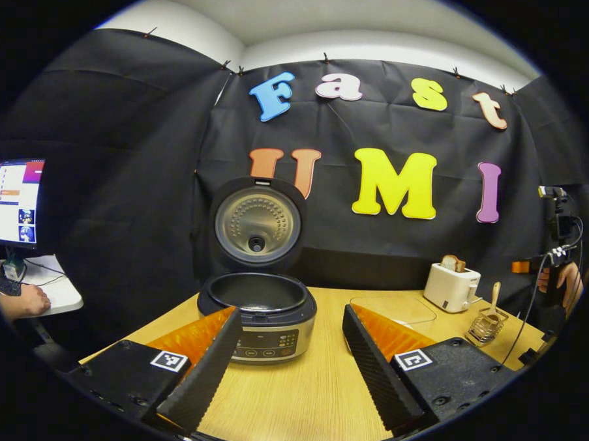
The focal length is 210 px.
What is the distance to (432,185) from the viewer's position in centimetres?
64.5

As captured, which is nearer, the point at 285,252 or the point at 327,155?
the point at 285,252

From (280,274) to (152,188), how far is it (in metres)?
0.704

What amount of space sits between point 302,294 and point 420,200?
23.47 inches

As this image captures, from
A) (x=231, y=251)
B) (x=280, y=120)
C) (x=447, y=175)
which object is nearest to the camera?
(x=231, y=251)

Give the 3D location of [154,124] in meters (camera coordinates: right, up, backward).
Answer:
(-0.629, 0.490, -0.673)

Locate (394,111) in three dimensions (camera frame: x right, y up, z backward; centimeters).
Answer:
(42.0, 52.7, -68.9)

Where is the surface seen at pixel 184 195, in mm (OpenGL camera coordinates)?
(-507, 131, -851)

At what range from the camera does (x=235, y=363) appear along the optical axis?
0.279 m

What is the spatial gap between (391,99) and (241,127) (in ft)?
2.392

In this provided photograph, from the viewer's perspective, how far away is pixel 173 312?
16.43 inches

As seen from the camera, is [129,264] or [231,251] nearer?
[231,251]

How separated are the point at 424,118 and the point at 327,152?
0.475m

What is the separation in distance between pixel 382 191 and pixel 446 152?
346 mm

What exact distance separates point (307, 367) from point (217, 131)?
1109 millimetres

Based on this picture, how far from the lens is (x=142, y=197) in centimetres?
69.6

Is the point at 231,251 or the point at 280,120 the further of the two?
the point at 280,120

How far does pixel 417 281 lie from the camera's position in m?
0.708

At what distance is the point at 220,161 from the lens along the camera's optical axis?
879 mm

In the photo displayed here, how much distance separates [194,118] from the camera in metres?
0.847

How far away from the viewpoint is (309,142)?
2.703 ft

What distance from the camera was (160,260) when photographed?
76.3cm

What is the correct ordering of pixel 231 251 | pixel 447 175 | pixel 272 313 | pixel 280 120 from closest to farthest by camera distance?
pixel 272 313
pixel 231 251
pixel 447 175
pixel 280 120
